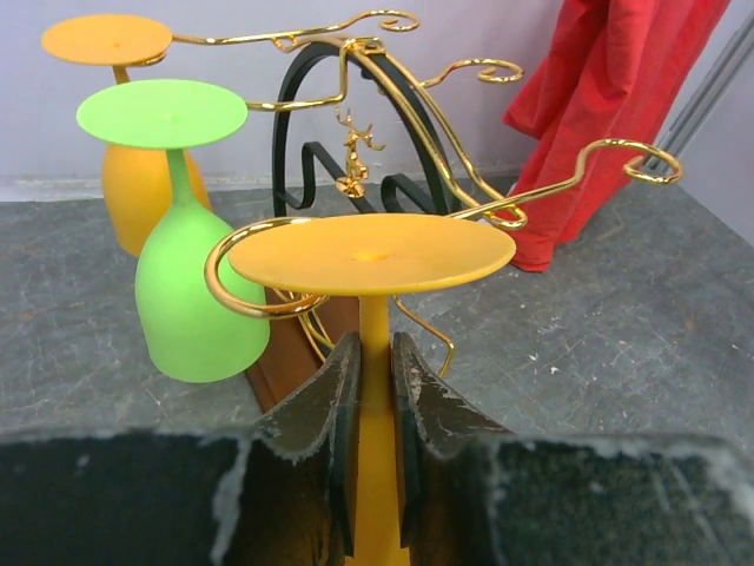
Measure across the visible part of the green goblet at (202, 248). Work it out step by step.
Physical size: about 17.9 cm
Edge pixels: (151, 80), (240, 370)
Apparent size = sqrt((240 - 151)^2 + (370 - 80)^2) = 303 px
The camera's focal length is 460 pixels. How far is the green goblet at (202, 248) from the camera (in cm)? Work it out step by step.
Depth = focal length * physical size / apparent size = 460 * 17.9 / 303 = 27.2 cm
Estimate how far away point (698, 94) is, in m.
0.816
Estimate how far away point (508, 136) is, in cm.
70.5
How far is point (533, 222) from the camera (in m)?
0.544
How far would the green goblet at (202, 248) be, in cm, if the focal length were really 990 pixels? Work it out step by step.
Depth = focal length * physical size / apparent size = 990 * 17.9 / 303 = 58.5 cm
